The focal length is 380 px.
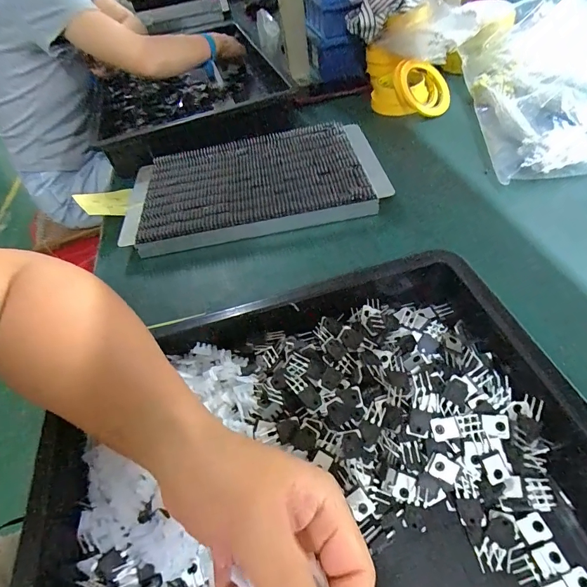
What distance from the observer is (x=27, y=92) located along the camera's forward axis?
2.766 feet

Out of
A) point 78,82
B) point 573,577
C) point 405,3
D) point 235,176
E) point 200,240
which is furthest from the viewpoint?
point 78,82

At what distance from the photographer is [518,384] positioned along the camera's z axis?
0.295 meters

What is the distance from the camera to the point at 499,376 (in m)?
0.301

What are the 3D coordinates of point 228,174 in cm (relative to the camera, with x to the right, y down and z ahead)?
(-10.1, -18.3, 57.9)

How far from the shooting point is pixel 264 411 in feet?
0.993

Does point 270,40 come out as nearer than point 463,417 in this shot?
No

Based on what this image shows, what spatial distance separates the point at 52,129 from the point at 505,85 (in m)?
0.967

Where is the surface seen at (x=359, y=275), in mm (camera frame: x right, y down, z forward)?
(59, -16, 343)

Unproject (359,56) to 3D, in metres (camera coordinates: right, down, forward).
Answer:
(0.139, -0.501, 0.793)

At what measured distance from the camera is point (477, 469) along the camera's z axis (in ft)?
0.908

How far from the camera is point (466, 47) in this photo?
0.751 m

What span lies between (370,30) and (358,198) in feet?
1.456

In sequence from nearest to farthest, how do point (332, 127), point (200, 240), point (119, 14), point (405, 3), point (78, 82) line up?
point (200, 240) → point (332, 127) → point (405, 3) → point (78, 82) → point (119, 14)

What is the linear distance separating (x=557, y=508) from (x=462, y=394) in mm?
92

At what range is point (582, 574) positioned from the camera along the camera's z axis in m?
0.246

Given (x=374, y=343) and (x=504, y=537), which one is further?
(x=374, y=343)

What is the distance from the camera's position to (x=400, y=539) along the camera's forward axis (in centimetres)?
27.3

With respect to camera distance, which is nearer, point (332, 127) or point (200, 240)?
point (200, 240)

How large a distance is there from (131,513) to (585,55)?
929mm

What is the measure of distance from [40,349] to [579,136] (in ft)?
2.168

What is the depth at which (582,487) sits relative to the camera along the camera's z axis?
264mm

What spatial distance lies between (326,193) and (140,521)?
42.0 centimetres
